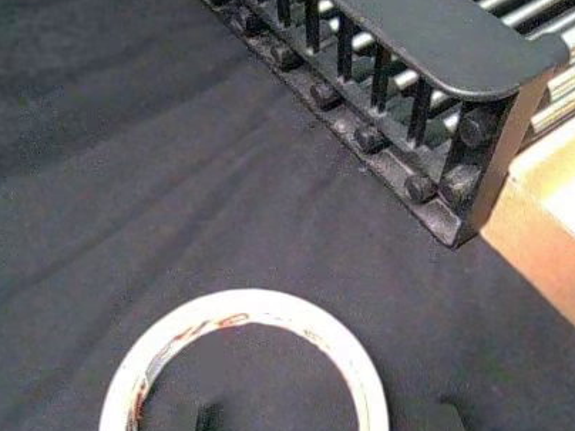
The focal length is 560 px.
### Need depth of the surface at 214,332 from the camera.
The depth is 20.3 cm.

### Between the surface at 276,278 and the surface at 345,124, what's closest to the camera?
I'd say the surface at 276,278.

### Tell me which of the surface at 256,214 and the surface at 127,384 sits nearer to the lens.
Closer: the surface at 127,384

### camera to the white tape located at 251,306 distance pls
Estimated at 19.9 cm.

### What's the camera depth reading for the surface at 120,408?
About 18.1 cm.

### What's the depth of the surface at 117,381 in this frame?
Estimated at 18.7 cm.

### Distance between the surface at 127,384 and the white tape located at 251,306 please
It's about 5.0 cm.

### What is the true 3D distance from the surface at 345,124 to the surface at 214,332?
It comes to 10.8 cm.

